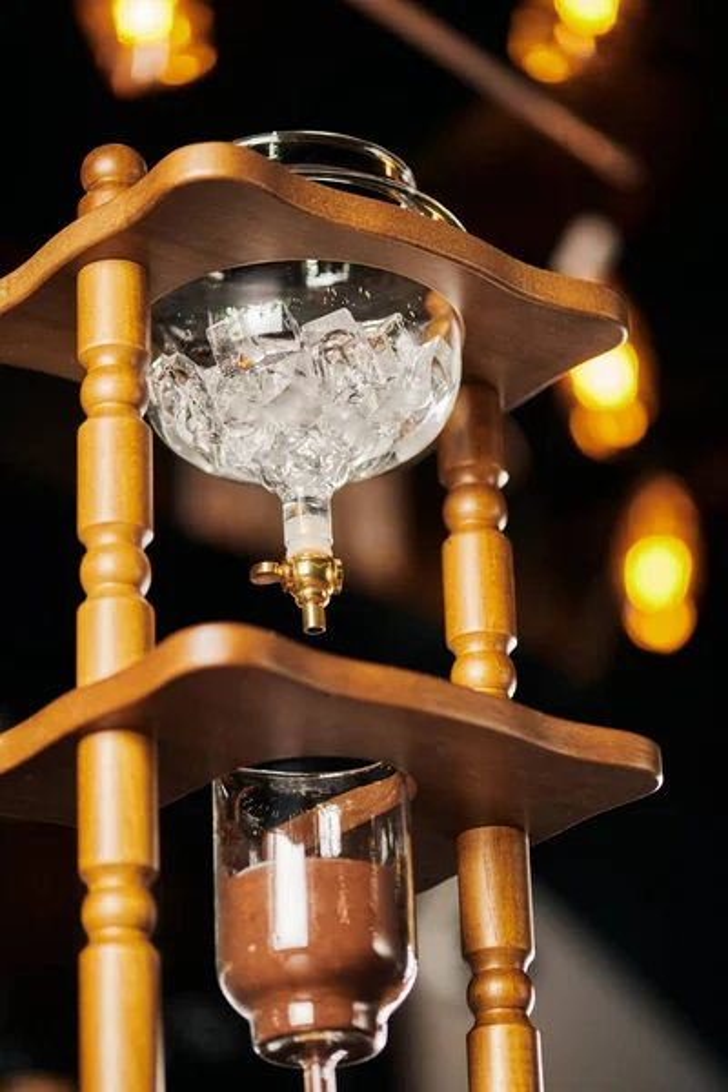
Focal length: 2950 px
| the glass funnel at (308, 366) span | 0.27 meters |
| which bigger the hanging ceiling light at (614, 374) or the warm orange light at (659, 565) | The hanging ceiling light |
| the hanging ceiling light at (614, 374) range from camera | 2.64 meters |
